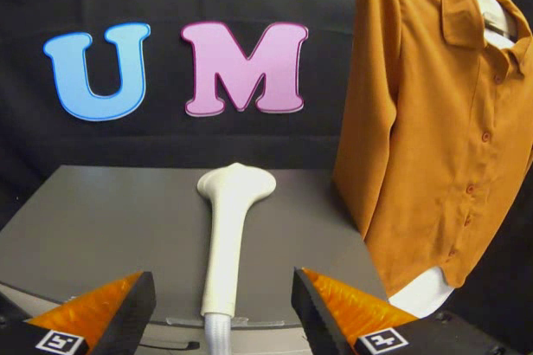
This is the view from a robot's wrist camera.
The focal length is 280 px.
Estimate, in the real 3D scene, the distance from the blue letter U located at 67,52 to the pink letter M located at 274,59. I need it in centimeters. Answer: 59.2 centimeters
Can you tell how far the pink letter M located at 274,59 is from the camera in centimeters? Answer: 75.5 centimeters
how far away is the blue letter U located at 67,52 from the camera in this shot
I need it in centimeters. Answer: 64.9 centimeters
